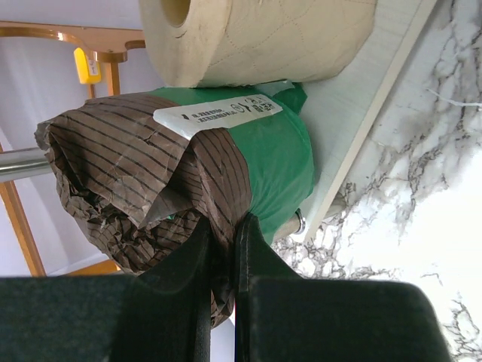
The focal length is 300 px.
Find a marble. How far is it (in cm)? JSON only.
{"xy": [409, 226], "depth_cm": 25.7}
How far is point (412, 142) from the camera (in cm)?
23.8
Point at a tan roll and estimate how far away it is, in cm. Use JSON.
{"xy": [205, 43], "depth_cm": 14.5}
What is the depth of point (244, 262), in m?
0.086
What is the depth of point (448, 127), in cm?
21.5
